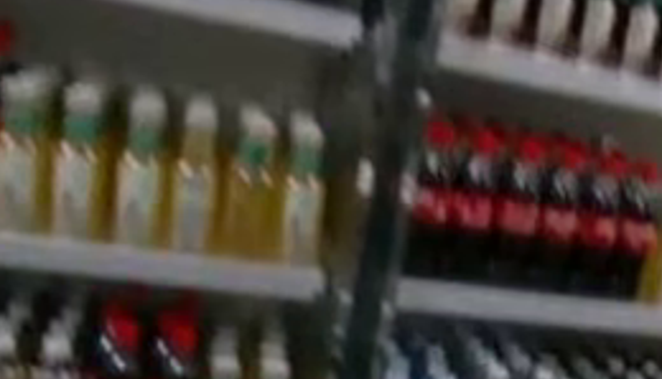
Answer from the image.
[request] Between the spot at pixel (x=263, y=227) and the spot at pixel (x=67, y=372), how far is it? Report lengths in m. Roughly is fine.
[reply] 0.3
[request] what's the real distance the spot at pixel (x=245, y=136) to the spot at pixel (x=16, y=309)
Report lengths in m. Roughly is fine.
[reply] 0.4
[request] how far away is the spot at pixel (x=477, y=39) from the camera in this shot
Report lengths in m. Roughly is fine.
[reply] 1.3
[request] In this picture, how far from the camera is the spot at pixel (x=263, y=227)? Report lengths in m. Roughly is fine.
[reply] 1.2
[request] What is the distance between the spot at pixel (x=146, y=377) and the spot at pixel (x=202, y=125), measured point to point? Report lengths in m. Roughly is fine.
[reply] 0.4
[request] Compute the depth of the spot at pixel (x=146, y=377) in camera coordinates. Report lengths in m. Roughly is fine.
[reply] 1.2
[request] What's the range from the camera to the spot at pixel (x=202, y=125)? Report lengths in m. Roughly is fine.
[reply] 1.2
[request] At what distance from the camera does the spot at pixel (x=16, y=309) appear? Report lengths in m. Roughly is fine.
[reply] 1.3
